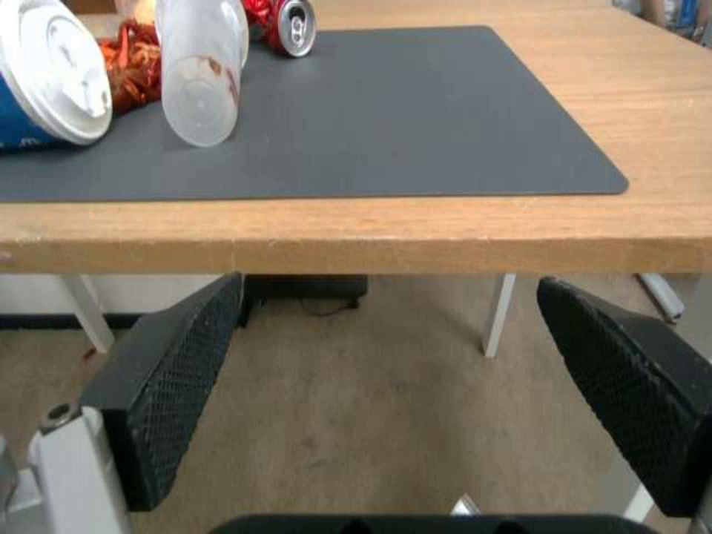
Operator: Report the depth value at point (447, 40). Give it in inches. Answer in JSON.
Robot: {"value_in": 19.9}
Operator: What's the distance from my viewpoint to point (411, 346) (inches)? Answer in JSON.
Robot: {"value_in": 44.7}
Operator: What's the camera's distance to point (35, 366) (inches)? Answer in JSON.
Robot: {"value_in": 43.6}
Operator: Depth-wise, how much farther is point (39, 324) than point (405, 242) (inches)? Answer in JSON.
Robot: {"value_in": 38.7}
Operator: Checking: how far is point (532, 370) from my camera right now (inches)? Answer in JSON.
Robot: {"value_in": 42.1}
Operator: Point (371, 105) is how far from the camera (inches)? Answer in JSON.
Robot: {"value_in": 13.9}
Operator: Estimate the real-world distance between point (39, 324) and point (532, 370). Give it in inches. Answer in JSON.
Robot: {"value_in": 62.8}
